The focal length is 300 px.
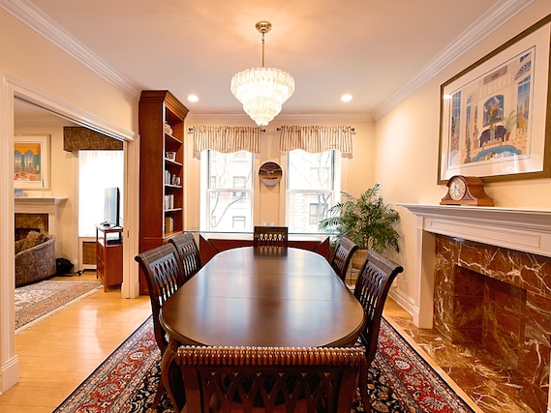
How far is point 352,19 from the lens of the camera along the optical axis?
226 centimetres

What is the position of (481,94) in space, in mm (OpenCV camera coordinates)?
(1619, -885, 2447)

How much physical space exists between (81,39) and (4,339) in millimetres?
2400

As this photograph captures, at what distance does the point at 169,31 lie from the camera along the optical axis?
2.39 metres

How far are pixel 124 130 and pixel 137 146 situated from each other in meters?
0.37

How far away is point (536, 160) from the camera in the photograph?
1948 mm

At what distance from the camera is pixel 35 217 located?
195 inches

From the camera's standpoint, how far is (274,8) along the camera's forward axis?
6.87 ft

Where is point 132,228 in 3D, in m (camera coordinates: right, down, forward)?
(-1.85, 0.29, 3.80)

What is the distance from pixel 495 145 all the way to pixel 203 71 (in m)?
2.73

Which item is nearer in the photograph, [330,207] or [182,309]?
[182,309]

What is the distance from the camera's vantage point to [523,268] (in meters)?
2.05

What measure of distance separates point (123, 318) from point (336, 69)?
11.4 ft

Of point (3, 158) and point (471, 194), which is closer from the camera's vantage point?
point (3, 158)

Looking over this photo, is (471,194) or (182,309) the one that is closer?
(182,309)

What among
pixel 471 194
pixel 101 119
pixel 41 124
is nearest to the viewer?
pixel 471 194

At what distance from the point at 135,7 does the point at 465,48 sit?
2661mm

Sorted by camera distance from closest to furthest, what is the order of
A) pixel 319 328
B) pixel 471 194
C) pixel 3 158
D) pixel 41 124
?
pixel 319 328, pixel 3 158, pixel 471 194, pixel 41 124

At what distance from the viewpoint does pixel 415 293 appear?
3.28 meters

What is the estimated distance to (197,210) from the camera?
4.88 m

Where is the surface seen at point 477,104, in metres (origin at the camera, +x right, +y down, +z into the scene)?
(1.62, -0.82, 2.49)

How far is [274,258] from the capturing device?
9.07 ft

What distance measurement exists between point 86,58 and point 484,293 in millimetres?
4214
